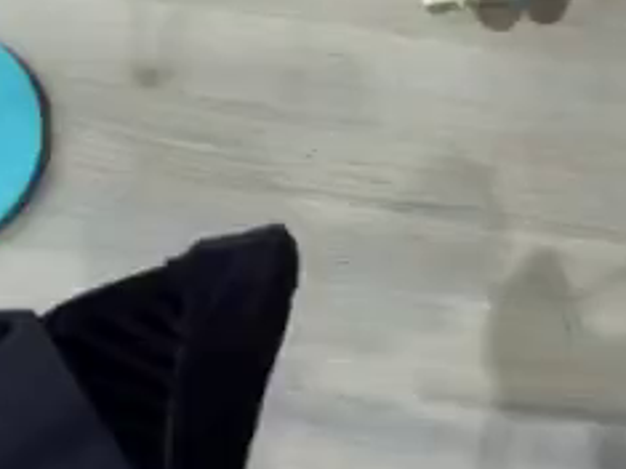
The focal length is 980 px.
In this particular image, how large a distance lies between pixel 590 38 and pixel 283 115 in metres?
0.162

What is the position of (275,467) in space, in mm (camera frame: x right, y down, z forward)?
(-16, 115, 504)

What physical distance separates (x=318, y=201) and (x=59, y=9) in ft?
0.571

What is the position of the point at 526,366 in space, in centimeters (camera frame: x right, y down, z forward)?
(10.4, 6.5, 47.4)

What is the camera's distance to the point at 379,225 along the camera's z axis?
0.496m

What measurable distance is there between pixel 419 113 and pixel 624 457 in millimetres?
198

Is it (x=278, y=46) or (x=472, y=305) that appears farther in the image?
(x=278, y=46)

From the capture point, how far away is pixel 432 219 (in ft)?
1.606

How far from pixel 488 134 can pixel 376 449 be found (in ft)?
0.544

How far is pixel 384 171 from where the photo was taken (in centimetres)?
49.7

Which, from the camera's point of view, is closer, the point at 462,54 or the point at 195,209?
the point at 462,54

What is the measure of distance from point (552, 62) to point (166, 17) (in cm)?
20.4

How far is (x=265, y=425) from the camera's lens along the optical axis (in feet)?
1.661

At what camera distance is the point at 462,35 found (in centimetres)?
49.0

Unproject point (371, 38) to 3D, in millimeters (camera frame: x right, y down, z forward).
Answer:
(30, -101, 502)

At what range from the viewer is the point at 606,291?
466 millimetres

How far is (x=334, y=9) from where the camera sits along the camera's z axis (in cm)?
50.8

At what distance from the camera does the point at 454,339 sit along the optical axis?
48.4 centimetres

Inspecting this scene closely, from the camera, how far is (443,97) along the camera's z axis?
49.1cm

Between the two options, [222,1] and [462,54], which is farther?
[222,1]

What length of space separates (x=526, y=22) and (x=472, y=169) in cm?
8.0
